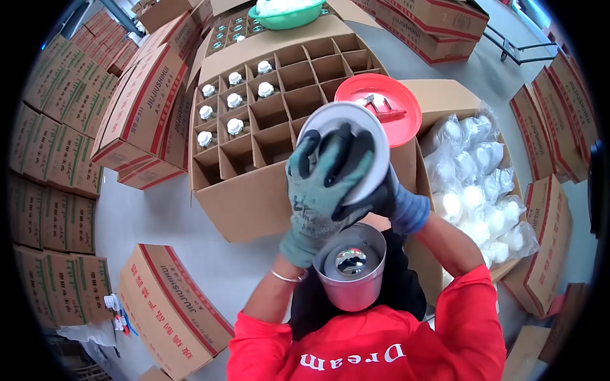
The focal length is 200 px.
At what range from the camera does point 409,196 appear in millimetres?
234

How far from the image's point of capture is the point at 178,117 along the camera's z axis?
3.230 feet

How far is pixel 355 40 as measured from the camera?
585 mm

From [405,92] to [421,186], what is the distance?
29.5cm

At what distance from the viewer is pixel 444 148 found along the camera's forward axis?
0.511 metres

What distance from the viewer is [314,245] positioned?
251 millimetres

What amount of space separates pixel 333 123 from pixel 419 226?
182 millimetres

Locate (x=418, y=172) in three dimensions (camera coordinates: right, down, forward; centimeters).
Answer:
(35.0, -5.2, 53.0)

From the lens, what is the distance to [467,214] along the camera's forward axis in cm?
51.8

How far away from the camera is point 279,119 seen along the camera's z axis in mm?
586

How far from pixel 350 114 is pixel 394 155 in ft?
1.109

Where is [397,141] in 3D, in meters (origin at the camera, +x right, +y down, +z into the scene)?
(0.230, -0.120, 0.440)

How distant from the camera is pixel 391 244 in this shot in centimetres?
36.7

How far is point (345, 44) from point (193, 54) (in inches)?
50.44

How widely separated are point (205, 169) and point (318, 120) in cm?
51.3

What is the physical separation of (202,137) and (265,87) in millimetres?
259

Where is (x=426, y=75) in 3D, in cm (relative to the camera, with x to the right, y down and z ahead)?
(85.7, -80.9, 101.3)

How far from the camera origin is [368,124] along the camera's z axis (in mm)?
199
